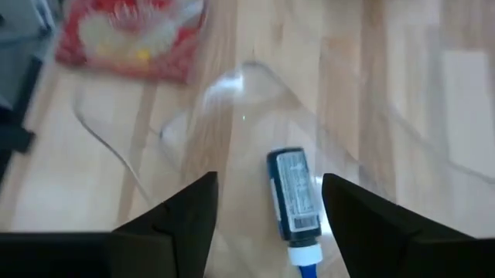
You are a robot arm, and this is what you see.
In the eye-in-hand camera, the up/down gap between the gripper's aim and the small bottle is 60 mm down.
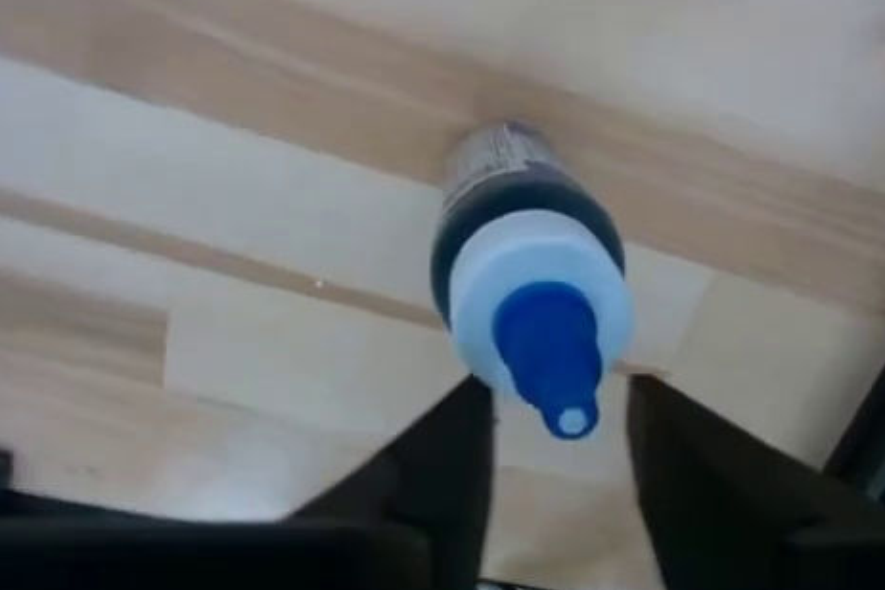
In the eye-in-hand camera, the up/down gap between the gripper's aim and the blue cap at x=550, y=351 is 19 mm up.
